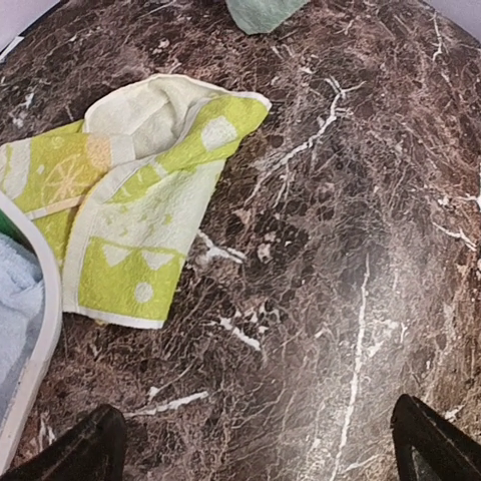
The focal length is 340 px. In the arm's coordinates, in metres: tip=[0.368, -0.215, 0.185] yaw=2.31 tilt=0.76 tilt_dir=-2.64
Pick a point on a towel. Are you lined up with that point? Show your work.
Towel: at (116, 184)
Where the gripper would land if lowered vertically: (212, 379)
Offset right in the image ≈ -0.078 m
Offset up in the image ≈ 0.139 m
Image right, in the arm's axes = (cos(yaw), sin(yaw)) = (cos(2.31), sin(2.31)) = (-0.674, 0.739)
Image up, in the arm's axes = (-sin(yaw), cos(yaw)) = (-0.739, -0.674)
Move = offset right × image right + offset up × image up = -0.078 × (-0.674, 0.739) + 0.139 × (-0.739, -0.674) = (-0.050, -0.151) m
Target = tip + move = (0.368, -0.215) + (-0.050, -0.151) = (0.318, -0.366) m
Distance to move = √((-0.050)² + (-0.151)²) = 0.159 m
Lined up (within 0.02 m)? 0.159 ≥ 0.02, so no
